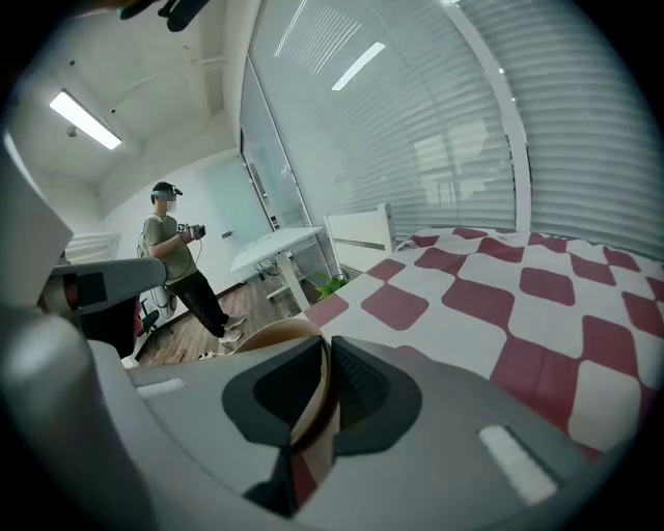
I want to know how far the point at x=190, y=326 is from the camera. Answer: That's 188.5cm.
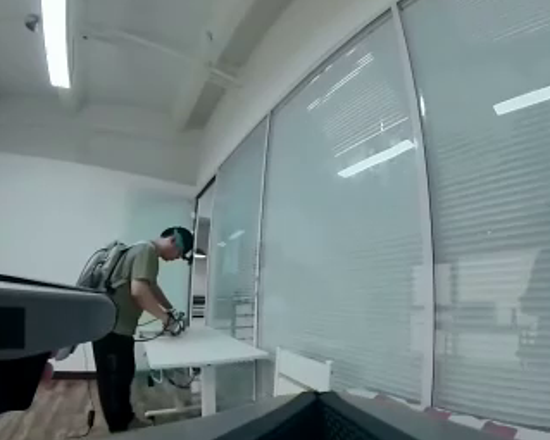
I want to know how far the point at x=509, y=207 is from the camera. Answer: That's 49.3cm.
